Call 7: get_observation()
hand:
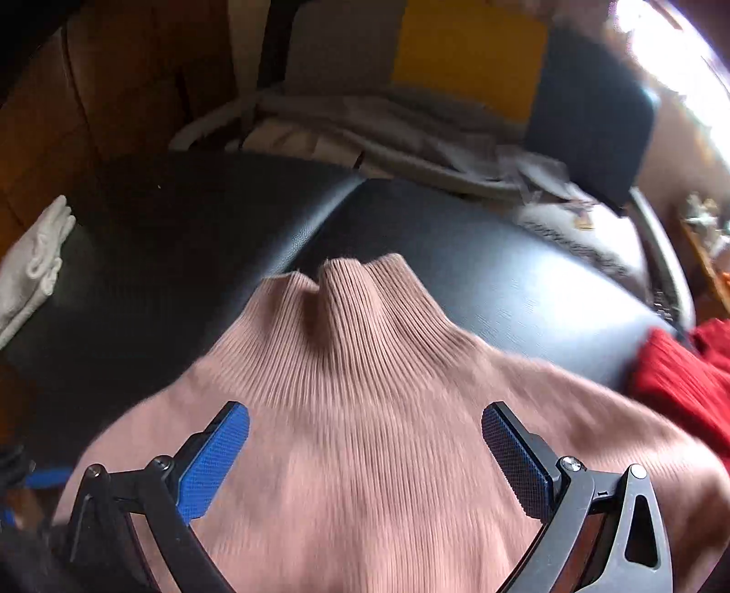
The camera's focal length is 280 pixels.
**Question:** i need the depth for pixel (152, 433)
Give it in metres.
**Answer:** 0.196

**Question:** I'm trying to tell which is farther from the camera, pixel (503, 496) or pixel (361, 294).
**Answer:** pixel (361, 294)

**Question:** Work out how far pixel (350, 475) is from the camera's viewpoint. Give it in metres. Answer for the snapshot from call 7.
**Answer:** 0.193

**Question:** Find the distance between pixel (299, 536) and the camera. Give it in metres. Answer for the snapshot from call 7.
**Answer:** 0.161

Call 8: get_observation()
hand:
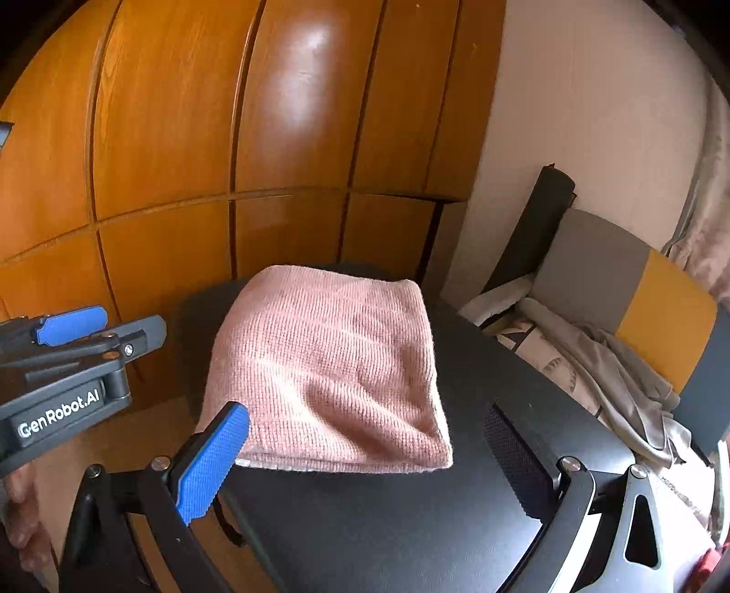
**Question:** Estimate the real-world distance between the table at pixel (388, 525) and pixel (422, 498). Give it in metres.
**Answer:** 0.048

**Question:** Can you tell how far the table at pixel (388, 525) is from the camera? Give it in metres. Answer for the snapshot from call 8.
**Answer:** 0.218

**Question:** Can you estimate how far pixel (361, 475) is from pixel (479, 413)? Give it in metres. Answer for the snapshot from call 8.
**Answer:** 0.198

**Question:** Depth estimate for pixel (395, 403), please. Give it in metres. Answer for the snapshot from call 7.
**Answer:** 0.228

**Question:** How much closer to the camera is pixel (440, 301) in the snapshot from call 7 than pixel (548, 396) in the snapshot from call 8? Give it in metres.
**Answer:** 0.105

